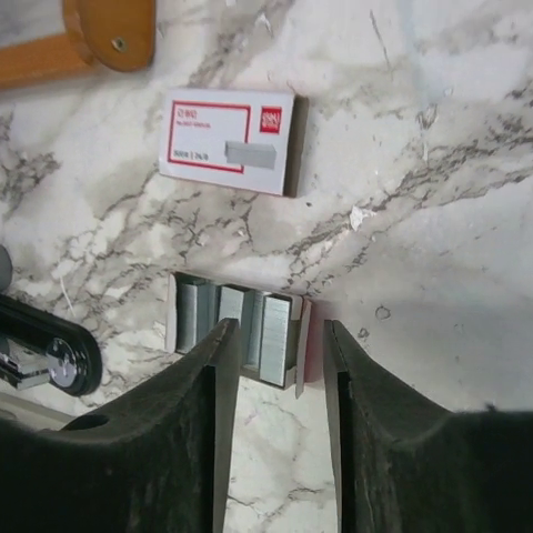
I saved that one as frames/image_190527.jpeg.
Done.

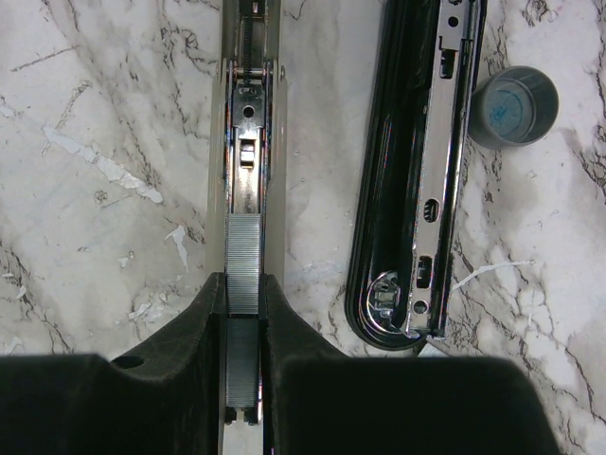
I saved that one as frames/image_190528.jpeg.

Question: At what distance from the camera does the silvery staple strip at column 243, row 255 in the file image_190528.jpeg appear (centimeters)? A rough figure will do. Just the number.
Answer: 15

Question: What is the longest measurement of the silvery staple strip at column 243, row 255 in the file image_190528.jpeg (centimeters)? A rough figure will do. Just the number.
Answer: 4

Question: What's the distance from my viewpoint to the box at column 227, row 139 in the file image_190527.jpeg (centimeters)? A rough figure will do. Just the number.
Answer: 20

